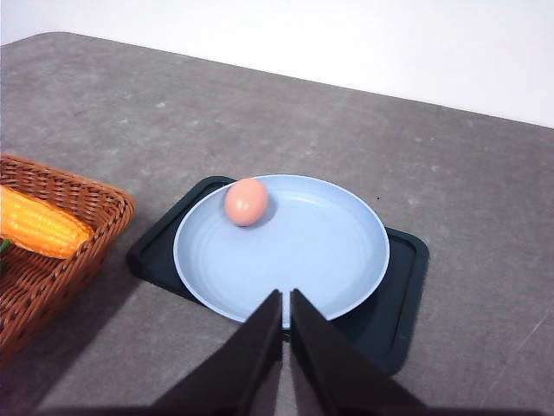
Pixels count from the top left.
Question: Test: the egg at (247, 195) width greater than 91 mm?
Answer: no

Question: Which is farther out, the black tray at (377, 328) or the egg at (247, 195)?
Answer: the egg

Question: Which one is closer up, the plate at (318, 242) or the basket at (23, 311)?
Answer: the basket

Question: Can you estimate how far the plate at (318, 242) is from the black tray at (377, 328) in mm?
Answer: 104 mm

